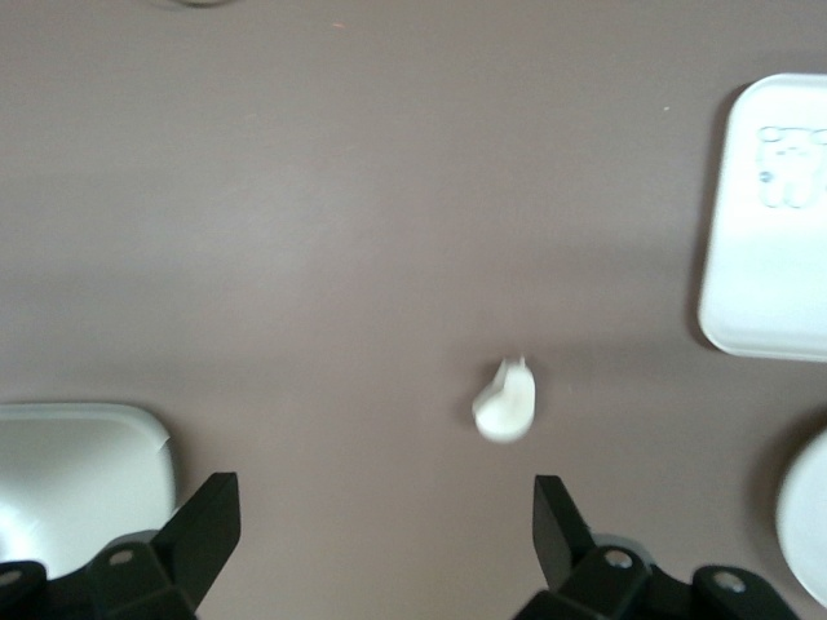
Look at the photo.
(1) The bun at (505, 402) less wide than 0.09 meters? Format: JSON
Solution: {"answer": true}
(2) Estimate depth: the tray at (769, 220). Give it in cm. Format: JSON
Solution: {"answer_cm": 40.7}
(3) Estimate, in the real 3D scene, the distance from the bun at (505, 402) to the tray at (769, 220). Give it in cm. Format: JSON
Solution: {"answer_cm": 26.3}
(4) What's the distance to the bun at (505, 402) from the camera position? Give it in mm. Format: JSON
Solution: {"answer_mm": 419}
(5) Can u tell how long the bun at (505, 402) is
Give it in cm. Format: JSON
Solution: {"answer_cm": 6.9}
